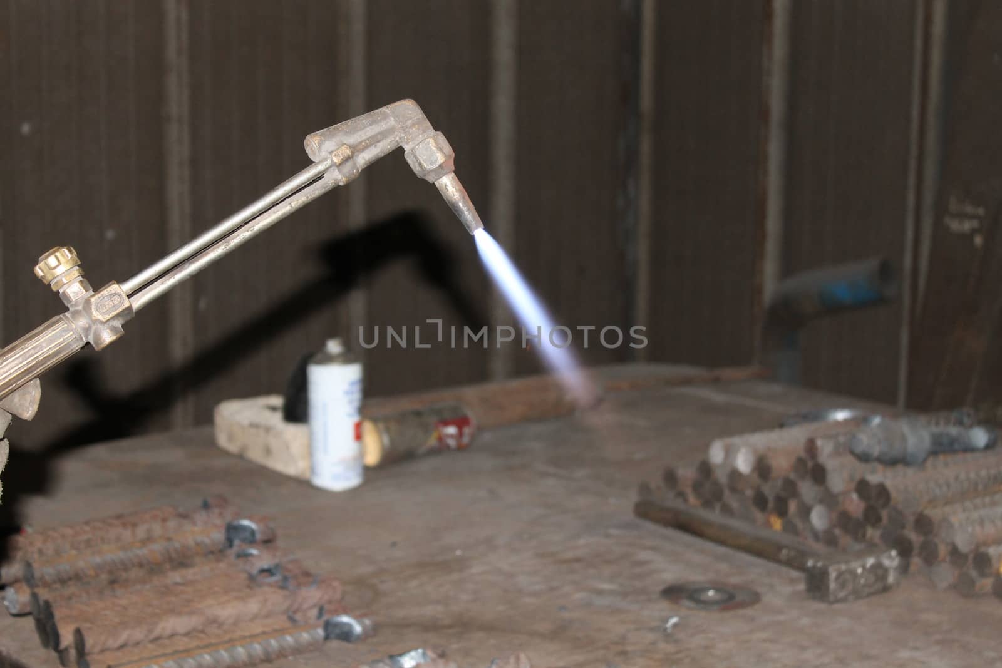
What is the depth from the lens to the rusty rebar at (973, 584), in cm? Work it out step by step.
Edges: (955, 581), (992, 591)
Actual size across the view ≈ 8.6 cm
Apparent size = √((992 - 955)² + (591 - 581)²) = 38 px
Focal length ≈ 1170 px
Distance = focal length · actual size / apparent size = 1170 · 8.6 / 38 = 264.8 cm
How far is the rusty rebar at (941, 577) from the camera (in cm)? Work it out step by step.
Edges: (927, 575), (957, 575)
Actual size across the view ≈ 6.8 cm
Apparent size = 957 - 927 = 30 px
Distance = focal length · actual size / apparent size = 1170 · 6.8 / 30 = 265.2 cm
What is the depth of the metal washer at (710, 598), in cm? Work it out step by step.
Edges: (659, 593), (761, 598)
Actual size across the view ≈ 22.5 cm
Apparent size = √((761 - 659)² + (598 - 593)²) = 102 px
Distance = focal length · actual size / apparent size = 1170 · 22.5 / 102 = 258.1 cm
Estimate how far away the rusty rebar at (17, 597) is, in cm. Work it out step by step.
Edges: (17, 583), (17, 616)
Actual size across the view ≈ 6.9 cm
Apparent size = 616 - 583 = 33 px
Distance = focal length · actual size / apparent size = 1170 · 6.9 / 33 = 244.6 cm
